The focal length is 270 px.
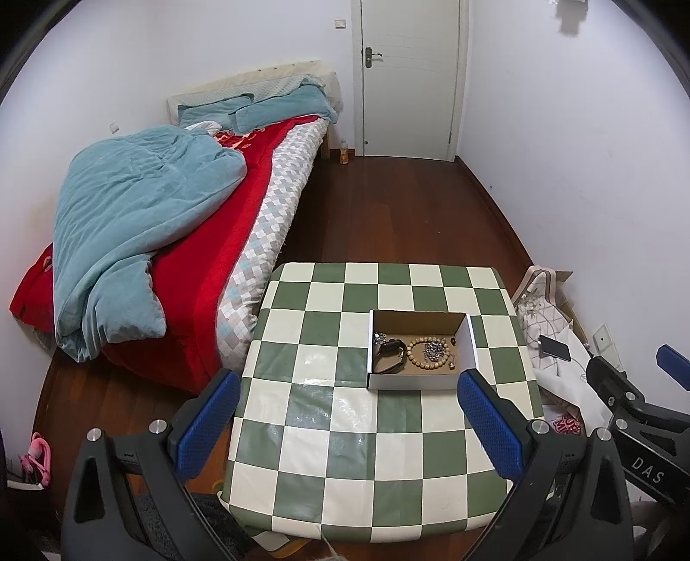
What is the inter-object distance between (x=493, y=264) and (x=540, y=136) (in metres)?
0.75

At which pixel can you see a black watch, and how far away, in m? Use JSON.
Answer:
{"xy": [390, 356], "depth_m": 0.459}

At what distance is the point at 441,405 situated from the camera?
39.5 centimetres

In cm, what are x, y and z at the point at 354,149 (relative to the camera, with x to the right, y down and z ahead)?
(6.1, -126.7, 210.6)

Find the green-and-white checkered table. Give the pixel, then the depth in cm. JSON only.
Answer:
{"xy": [328, 436], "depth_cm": 37.1}

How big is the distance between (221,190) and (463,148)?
203.9cm

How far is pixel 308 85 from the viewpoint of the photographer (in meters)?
1.54

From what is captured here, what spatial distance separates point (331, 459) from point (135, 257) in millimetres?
600

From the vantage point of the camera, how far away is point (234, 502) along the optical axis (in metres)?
0.29

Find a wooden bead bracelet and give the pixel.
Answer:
(414,352)

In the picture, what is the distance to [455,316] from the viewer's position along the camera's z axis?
17.32 inches

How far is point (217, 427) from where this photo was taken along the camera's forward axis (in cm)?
8.5

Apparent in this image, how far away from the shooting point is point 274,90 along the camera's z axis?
1.58 meters

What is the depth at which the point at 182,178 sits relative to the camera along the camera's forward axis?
0.68 metres

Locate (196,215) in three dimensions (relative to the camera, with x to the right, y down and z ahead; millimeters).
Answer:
(-426, -217, 635)

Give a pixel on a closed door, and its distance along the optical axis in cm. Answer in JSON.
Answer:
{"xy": [410, 78], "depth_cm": 154.8}

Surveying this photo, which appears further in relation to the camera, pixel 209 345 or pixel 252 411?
pixel 209 345

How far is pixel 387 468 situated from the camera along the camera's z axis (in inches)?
13.16

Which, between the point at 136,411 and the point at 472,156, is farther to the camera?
the point at 472,156

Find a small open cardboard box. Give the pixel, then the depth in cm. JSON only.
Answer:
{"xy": [421, 382], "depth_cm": 38.5}

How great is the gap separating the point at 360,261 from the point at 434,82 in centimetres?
169.0

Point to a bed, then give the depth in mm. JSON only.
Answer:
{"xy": [181, 242], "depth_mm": 611}

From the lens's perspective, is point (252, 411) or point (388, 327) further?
point (388, 327)
